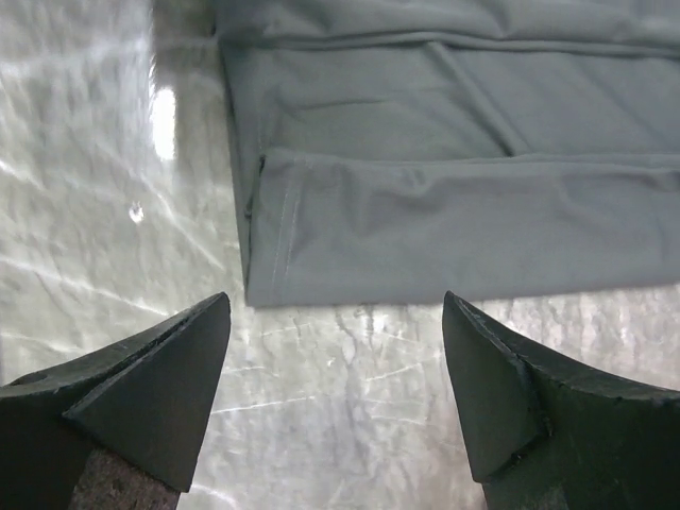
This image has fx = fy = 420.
[INFO] camera depth of pixel (x=228, y=138): 9.1 inches
[INFO] measured depth of pixel (x=618, y=298): 10.9 inches
[INFO] deeper object, pixel (x=477, y=466) vs pixel (x=327, y=374): pixel (x=327, y=374)
